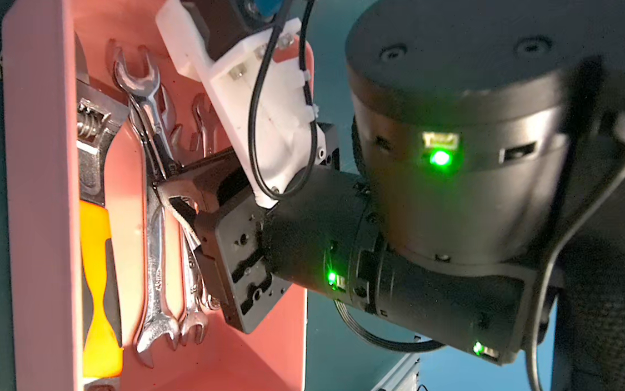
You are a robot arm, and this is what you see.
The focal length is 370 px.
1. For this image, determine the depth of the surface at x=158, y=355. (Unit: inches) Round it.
10
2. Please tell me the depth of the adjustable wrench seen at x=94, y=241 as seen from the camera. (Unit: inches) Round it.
8
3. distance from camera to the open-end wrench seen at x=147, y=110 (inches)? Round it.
9
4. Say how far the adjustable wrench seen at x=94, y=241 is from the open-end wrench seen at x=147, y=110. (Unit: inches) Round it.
3
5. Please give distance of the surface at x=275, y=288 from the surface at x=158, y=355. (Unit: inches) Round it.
5
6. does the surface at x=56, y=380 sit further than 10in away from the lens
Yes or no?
No
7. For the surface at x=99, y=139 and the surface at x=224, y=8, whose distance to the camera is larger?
surface at x=99, y=139
